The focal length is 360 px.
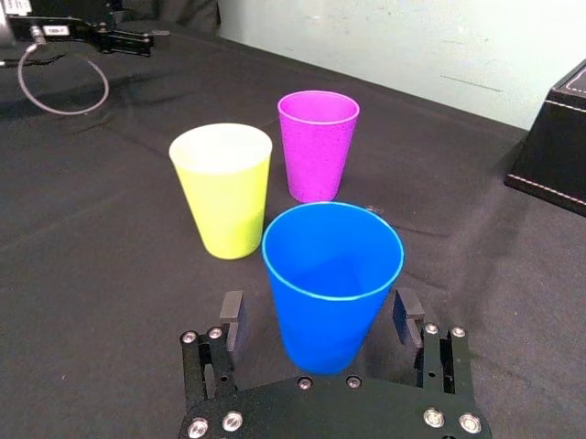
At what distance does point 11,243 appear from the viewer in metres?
0.272

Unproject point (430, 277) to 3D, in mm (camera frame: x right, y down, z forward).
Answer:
(97, 38, 259)

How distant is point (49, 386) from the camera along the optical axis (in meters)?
0.192

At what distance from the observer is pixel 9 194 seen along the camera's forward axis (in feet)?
1.044

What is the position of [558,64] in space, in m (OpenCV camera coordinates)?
(0.438, -0.270, 0.598)

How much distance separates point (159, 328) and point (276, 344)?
0.072 metres

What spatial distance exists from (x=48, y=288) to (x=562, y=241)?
0.390m

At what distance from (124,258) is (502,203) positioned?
0.326 metres

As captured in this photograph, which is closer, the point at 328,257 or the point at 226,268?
the point at 328,257

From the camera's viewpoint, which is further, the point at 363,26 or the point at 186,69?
the point at 363,26

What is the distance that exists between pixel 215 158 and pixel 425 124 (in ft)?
0.987

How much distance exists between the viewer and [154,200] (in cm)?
31.8

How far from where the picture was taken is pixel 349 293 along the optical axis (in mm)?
214

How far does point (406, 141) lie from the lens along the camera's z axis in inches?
16.37

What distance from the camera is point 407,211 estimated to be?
316mm

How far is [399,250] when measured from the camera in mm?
161

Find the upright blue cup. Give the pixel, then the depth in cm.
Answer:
(331,275), 21.3 cm

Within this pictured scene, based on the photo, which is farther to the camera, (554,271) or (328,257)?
(554,271)
